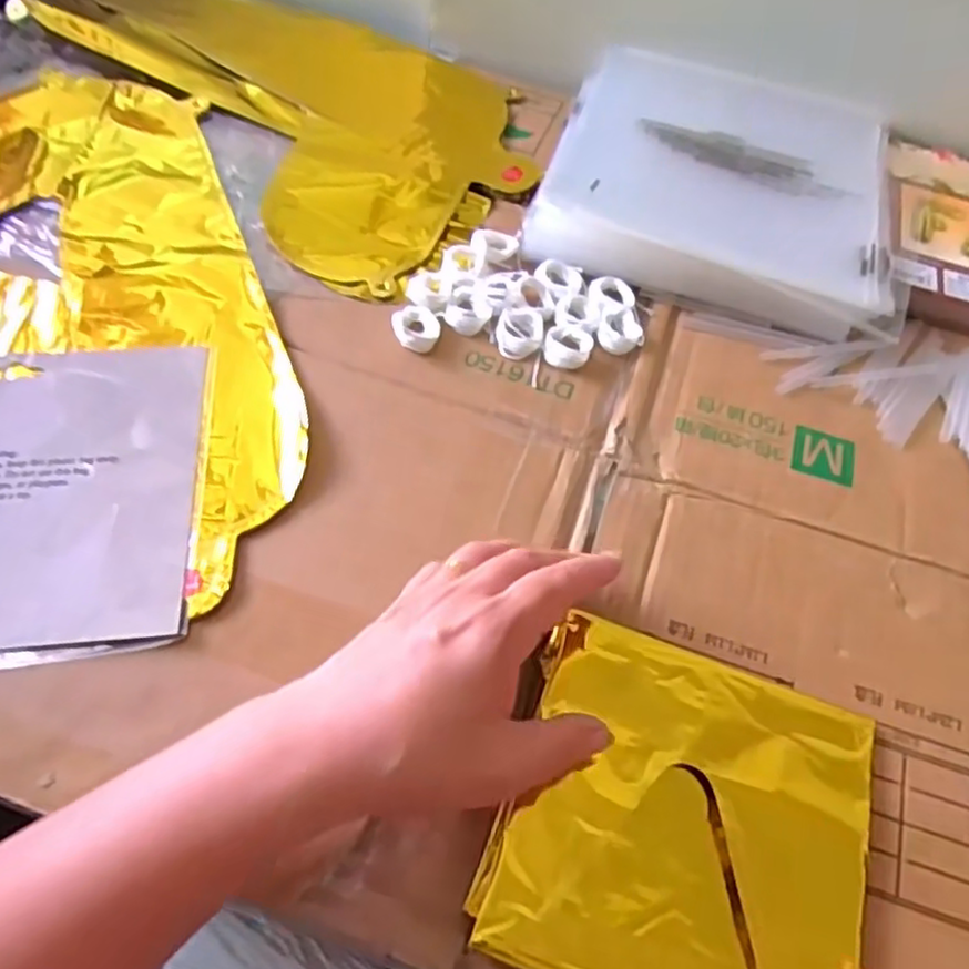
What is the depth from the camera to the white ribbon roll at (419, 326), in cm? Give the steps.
Opposite edges: (391, 327), (441, 327)
Real span parallel to the image plane ≈ 2.8 cm
Apparent span = 441 - 391 = 50 px
Focal length ≈ 790 px
Depth = focal length · real span / apparent span = 790 · 2.8 / 50 = 44.2 cm
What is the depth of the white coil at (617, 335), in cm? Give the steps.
Opposite edges: (596, 333), (644, 334)
Real span parallel to the image plane ≈ 2.8 cm
Apparent span = √((644 - 596)² + (334 - 333)²) = 48 px
Depth = focal length · real span / apparent span = 790 · 2.8 / 48 = 46.1 cm
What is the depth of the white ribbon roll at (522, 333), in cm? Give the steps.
Opposite edges: (519, 307), (519, 360)
Real span parallel to the image plane ≈ 3.1 cm
Apparent span = 360 - 307 = 53 px
Depth = focal length · real span / apparent span = 790 · 3.1 / 53 = 46.2 cm
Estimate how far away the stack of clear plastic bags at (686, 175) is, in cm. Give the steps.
Opposite edges: (531, 202), (898, 307)
Real span parallel to the image plane ≈ 25.6 cm
Apparent span = √((898 - 531)² + (307 - 202)²) = 382 px
Depth = focal length · real span / apparent span = 790 · 25.6 / 382 = 52.9 cm
